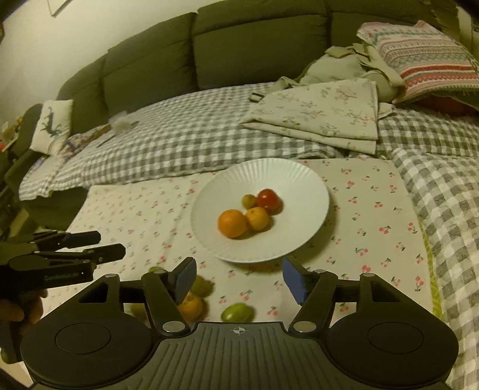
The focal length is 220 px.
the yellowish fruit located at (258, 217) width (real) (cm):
3.1
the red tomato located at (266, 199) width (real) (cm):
4.0
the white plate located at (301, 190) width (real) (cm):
20.6
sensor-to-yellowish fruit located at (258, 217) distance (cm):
31.7
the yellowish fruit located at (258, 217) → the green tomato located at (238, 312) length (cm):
13.6
